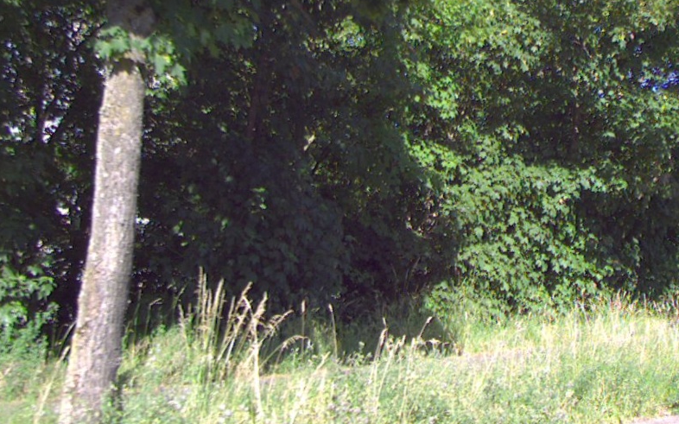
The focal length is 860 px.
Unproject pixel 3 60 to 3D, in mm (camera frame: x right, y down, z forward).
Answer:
(-3689, -1593, 9600)

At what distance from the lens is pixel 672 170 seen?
17.2 m

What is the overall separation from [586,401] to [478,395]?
100cm

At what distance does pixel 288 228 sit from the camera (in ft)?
37.0

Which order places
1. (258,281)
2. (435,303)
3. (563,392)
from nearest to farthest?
1. (563,392)
2. (258,281)
3. (435,303)

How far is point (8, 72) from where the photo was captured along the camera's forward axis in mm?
9736

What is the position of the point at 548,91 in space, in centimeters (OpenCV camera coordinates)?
(416, -228, 1711)

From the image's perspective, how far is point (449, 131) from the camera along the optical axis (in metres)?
15.8

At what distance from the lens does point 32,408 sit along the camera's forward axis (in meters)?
5.61

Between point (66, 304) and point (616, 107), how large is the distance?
18.1m

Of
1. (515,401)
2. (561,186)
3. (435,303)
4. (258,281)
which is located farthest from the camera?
(561,186)

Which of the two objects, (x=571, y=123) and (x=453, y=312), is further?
(x=571, y=123)

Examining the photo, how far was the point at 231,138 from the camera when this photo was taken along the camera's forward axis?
1158 cm

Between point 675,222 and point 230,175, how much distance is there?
45.9 feet

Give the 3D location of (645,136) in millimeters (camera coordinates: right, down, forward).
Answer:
(5271, -1242, 14820)

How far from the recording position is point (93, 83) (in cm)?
1645

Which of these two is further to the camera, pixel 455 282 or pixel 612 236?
pixel 612 236

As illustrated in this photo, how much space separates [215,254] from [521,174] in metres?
6.56

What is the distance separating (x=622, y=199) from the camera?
56.3 feet

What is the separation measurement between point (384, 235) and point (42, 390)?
973cm

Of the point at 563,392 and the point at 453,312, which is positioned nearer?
the point at 563,392

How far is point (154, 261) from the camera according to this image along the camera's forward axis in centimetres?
1095

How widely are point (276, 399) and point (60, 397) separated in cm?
180
